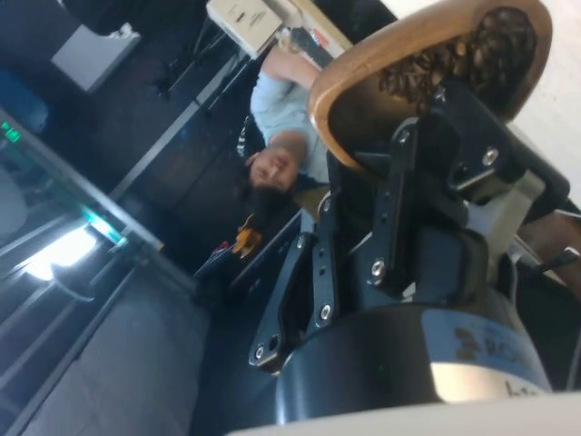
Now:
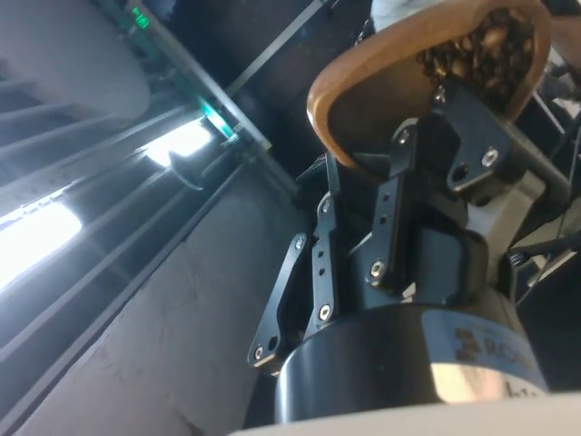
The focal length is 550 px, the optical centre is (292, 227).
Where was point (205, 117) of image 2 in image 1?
[89, 224]
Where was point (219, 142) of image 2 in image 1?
[106, 248]
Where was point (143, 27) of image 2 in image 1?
[15, 141]
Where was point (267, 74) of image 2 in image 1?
[151, 176]
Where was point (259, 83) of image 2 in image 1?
[143, 185]
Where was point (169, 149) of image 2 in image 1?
[51, 262]
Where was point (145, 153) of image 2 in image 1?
[25, 270]
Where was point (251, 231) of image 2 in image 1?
[151, 336]
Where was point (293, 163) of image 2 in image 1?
[188, 260]
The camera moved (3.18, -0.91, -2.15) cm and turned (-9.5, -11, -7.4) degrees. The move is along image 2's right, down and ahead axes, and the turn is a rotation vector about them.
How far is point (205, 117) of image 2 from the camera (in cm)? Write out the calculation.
In image 1: (89, 224)
Lens distortion: small
With the camera's turn undone = (89, 224) rotated by (9.5, 11, 7.4) degrees = (208, 115)
Parallax in x = 208 - 205 = 3 px, too small to triangulate
Estimated depth ≈ 439.1 cm
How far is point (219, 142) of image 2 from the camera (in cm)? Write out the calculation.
In image 1: (106, 248)
Lens distortion: small
With the camera's turn undone = (106, 248) rotated by (9.5, 11, 7.4) degrees = (221, 141)
Parallax in x = 221 - 219 = 2 px, too small to triangulate
Estimated depth ≈ 439.7 cm
